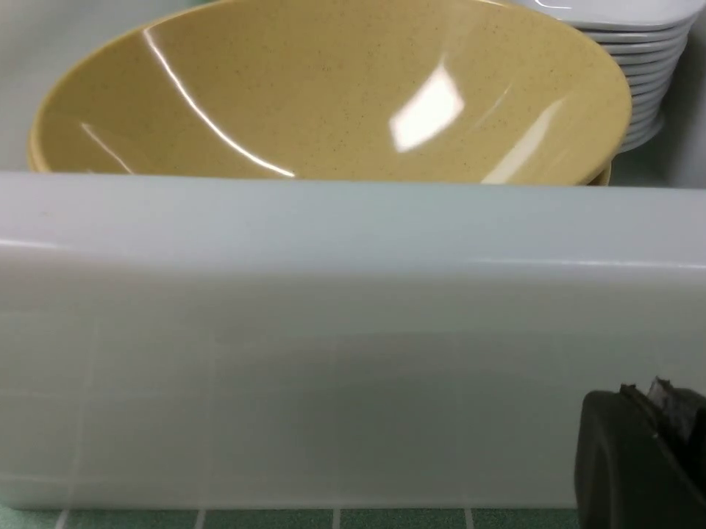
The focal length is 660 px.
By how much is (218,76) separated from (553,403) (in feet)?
0.786

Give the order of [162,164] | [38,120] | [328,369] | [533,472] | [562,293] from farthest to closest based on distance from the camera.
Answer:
1. [162,164]
2. [38,120]
3. [533,472]
4. [328,369]
5. [562,293]

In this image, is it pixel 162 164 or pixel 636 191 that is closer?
pixel 636 191

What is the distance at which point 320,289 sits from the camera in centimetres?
13.4

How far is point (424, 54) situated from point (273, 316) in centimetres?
24.3

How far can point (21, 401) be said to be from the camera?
0.584 feet

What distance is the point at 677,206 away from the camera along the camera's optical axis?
0.142 metres

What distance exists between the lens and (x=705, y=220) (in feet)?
0.456

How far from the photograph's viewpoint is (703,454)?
91 mm

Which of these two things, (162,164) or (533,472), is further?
(162,164)

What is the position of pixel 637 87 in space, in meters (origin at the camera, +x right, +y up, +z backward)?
(0.165, 0.103, -0.380)

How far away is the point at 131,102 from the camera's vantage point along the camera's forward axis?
1.008 feet

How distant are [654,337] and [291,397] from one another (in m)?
0.088

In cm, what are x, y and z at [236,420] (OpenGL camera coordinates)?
(-3.1, -4.2, -18.2)

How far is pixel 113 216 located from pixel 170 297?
20mm

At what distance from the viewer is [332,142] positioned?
0.352 meters

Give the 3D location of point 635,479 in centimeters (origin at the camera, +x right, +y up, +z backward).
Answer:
(3.7, -2.9, -8.6)

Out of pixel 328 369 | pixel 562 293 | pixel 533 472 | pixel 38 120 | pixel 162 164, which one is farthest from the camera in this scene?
pixel 162 164

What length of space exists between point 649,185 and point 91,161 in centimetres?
34.1

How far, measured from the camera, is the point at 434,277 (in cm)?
13.2

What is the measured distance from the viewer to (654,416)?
0.101 metres

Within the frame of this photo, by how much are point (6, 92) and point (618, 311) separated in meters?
0.263

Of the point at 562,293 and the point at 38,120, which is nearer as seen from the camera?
the point at 562,293
